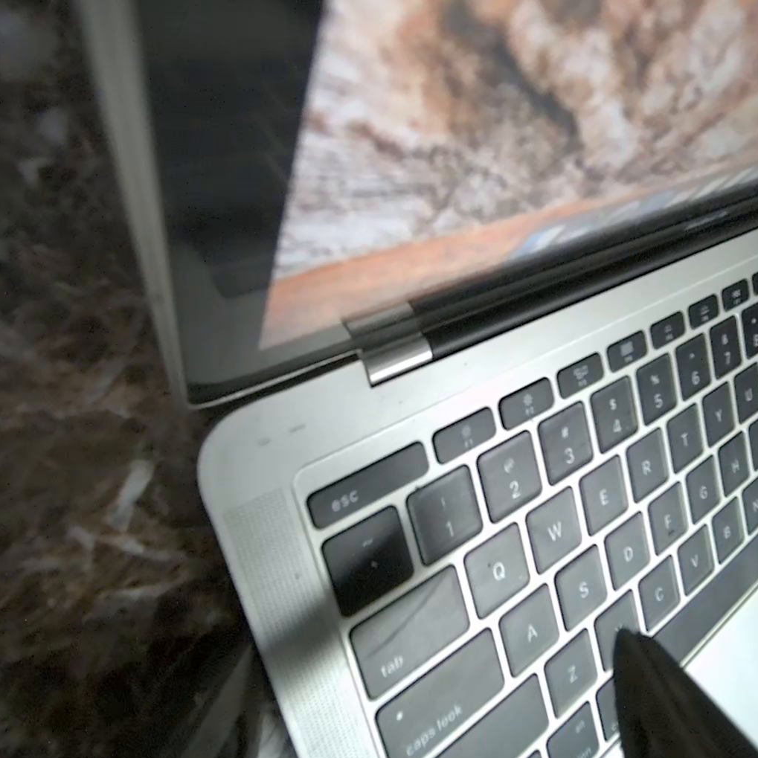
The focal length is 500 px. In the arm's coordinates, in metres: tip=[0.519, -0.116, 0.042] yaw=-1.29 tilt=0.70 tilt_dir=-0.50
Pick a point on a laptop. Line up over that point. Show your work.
Laptop: pixel (483, 512)
Spot straight below the gripper: (405, 625)
Gap right in the image ~ 0.020 m
Gap up in the image ~ 0.020 m
Image right, in the arm's axes = (cos(yaw), sin(yaw)) = (cos(-1.29), sin(-1.29)) = (0.277, -0.961)
Image up, in the arm's axes = (-sin(yaw), cos(yaw)) = (0.961, 0.277)
Move = gap right * image right + gap up * image up = 0.020 * (0.277, -0.961) + 0.020 * (0.961, 0.277) = (0.025, -0.014) m
Target = tip + move = (0.519, -0.116) + (0.025, -0.014) = (0.544, -0.130) m
Distance to move = sqrt(0.025**2 + (-0.014)**2) = 0.029 m
Already lined up (within 0.02 m)? 0.029 >= 0.02, so no
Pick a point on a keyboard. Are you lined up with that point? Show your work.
Keyboard: pixel (602, 506)
Spot straight below the gripper: (405, 625)
Gap right in the image ~ 0.061 m
Gap up in the image ~ 0.016 m
Image right, in the arm's axes = (cos(yaw), sin(yaw)) = (cos(-1.29), sin(-1.29)) = (0.277, -0.961)
Image up, in the arm's axes = (-sin(yaw), cos(yaw)) = (0.961, 0.277)
Move = gap right * image right + gap up * image up = 0.061 * (0.277, -0.961) + 0.016 * (0.961, 0.277) = (0.032, -0.054) m
Target = tip + move = (0.519, -0.116) + (0.032, -0.054) = (0.551, -0.170) m
Distance to move = sqrt(0.032**2 + (-0.054)**2) = 0.063 m
Lined up (within 0.02 m)? 0.063 >= 0.02, so no
